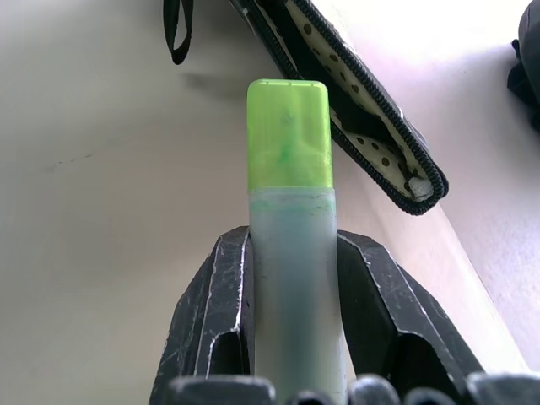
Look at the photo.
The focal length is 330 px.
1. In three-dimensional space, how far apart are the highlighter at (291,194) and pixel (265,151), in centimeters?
About 1.4 centimeters apart.
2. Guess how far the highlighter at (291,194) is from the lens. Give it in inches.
Somewhere near 3.4 inches.
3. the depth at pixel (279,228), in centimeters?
8.6 centimeters, roughly.
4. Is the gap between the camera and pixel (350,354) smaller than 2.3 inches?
No
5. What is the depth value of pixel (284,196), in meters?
0.087 meters or so.
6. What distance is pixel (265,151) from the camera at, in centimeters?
The depth is 9.0 centimeters.
